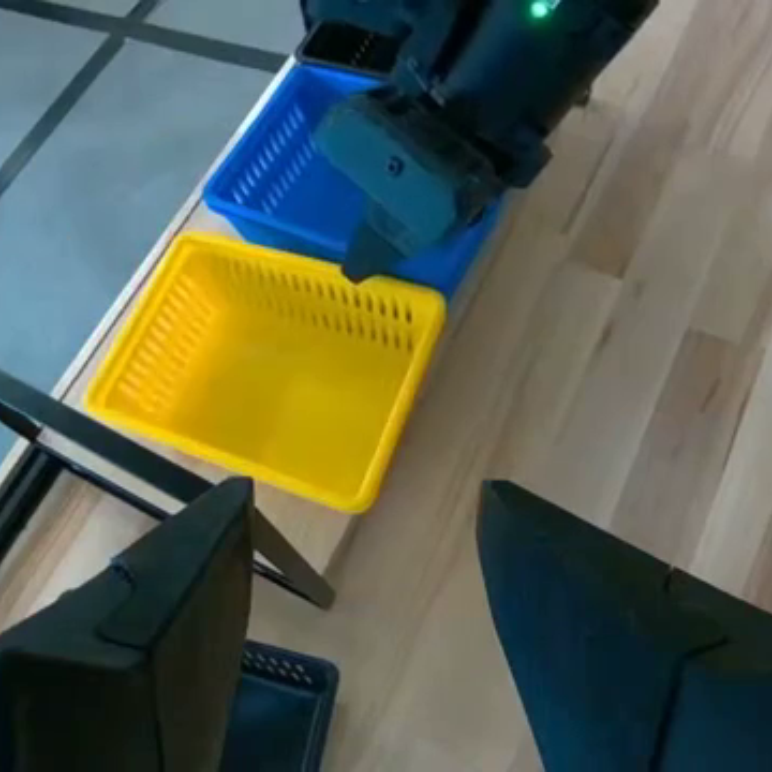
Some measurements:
| fingertip centering move for the blue basket at (284, 196) (inches) | left 1.3, then up 0.8 |
| fingertip centering move for the black basket at (290, 683) (inches) | left 1.0, then down 8.5 |
| L/R of the yellow basket at (271, 354) w.r.t. gripper | left |
| fingers to the black basket at (290, 683) forward along the tool axis (inches) | 7.8 |
